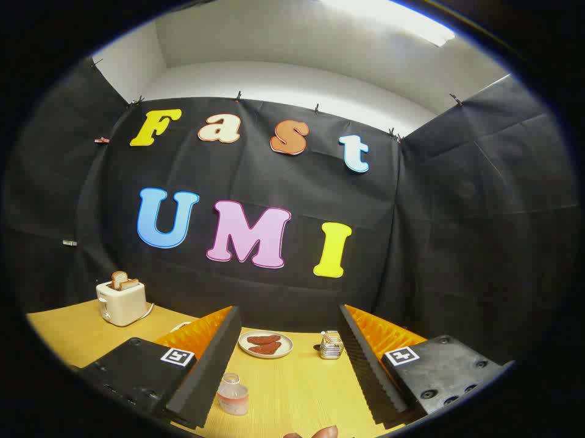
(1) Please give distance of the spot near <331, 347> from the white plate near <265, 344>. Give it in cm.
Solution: Roughly 23.2 centimeters
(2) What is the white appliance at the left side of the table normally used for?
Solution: It is a toaster, normally used for toasting bread.
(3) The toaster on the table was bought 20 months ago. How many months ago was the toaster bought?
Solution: The toaster was bought 20 months ago.
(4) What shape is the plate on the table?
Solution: The plate is round.
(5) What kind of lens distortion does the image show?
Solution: Wide-angle fisheye distortion
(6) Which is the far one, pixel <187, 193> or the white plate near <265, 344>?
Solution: Pixel <187, 193>
